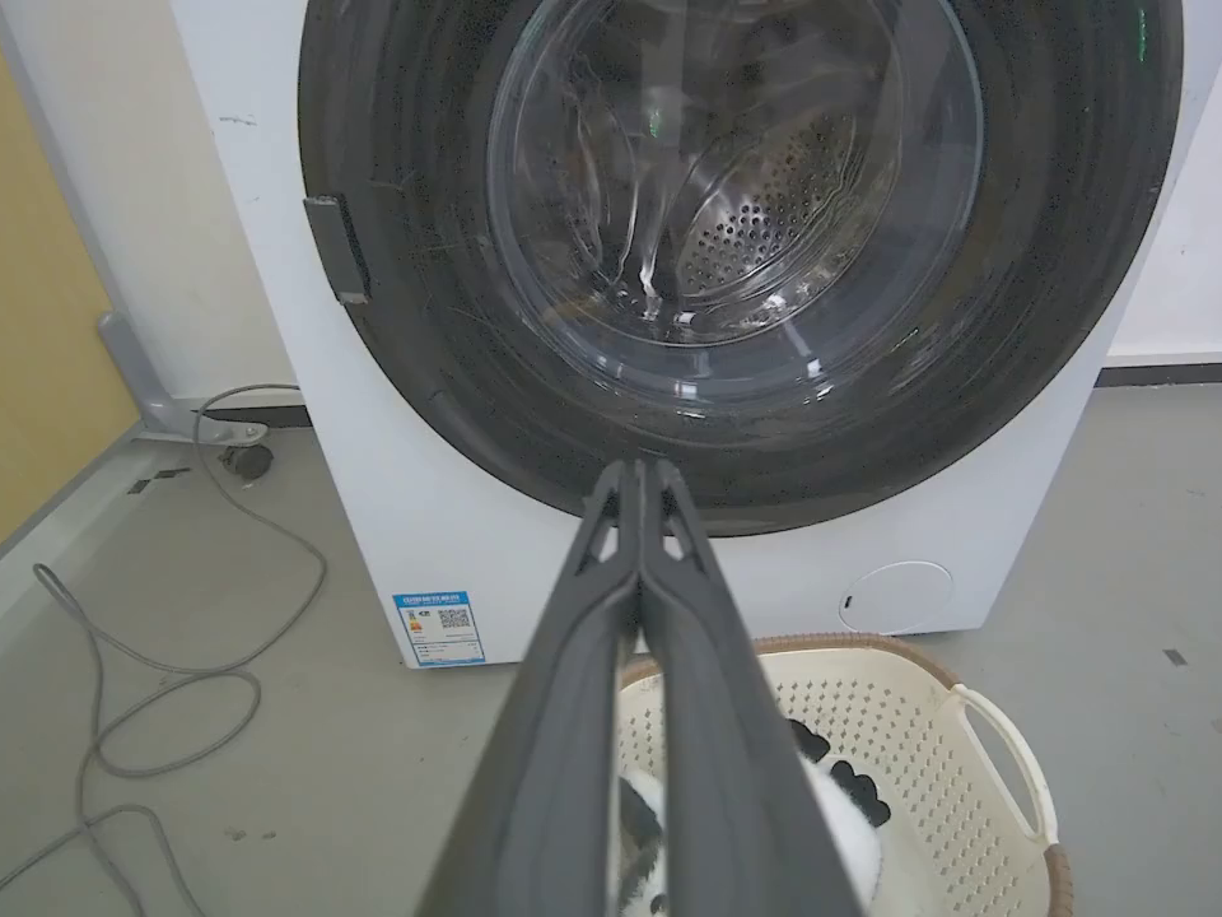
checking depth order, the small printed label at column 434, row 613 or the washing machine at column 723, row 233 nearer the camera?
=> washing machine
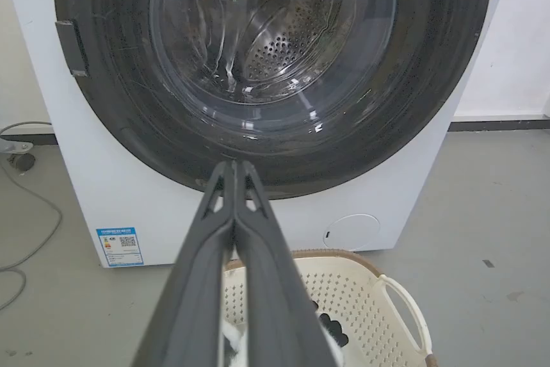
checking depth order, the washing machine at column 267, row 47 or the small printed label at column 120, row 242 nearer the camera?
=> washing machine
